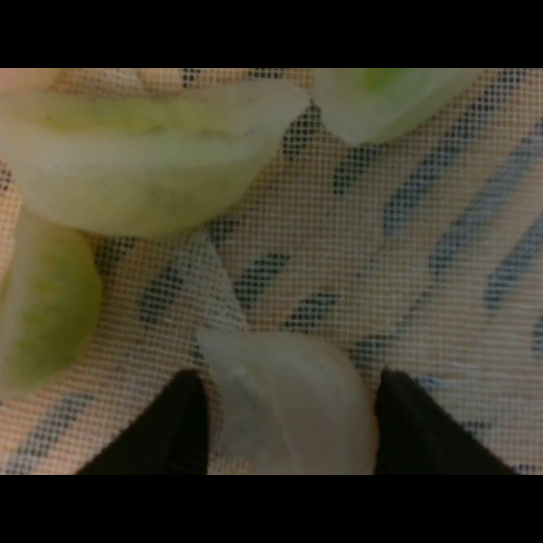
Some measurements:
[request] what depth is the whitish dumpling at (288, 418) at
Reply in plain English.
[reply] 0.109 m.
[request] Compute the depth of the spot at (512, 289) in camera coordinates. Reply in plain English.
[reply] About 0.116 m.
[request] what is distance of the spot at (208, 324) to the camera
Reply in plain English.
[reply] The depth is 0.112 m.
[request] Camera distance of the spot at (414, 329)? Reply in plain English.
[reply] 0.114 m, roughly.
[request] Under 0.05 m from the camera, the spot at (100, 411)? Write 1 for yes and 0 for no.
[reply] 0
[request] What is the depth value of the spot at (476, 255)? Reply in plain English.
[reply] Maybe 0.116 m.
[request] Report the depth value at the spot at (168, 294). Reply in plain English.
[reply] Around 0.112 m.
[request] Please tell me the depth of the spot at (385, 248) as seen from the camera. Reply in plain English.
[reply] Maybe 0.115 m.
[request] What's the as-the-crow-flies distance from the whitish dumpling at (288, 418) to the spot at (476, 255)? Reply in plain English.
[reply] Looks like 0.051 m.
